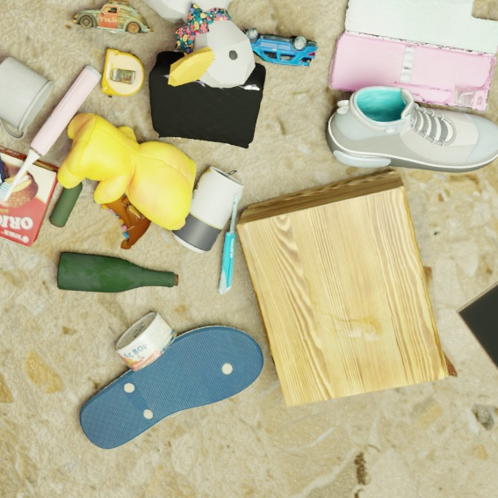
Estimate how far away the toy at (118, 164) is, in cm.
109.9
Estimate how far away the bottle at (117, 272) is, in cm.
117.1
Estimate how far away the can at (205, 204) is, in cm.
115.3
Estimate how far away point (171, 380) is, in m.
1.18
